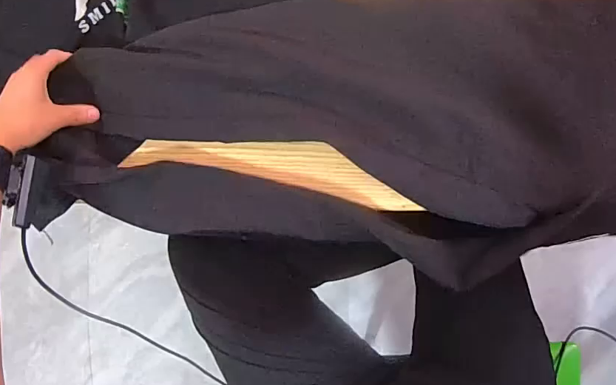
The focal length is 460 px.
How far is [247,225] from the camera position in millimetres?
407

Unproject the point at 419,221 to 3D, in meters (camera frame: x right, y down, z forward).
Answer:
(0.093, 0.025, 0.376)

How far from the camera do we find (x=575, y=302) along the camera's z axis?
0.939 metres

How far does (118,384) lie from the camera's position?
4.184ft

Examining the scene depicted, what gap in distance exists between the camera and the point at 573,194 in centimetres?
35.0

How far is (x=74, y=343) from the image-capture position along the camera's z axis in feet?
4.419

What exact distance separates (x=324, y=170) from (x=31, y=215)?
0.289 m

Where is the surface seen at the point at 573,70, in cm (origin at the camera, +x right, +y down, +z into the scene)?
(23.1, -10.4, 33.7)

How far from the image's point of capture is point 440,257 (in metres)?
0.384

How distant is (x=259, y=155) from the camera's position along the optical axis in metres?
0.399

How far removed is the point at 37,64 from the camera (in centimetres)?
40.3

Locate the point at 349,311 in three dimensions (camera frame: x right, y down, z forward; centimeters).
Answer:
(9.9, 30.1, 112.1)

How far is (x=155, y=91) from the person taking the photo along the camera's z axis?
1.380 ft
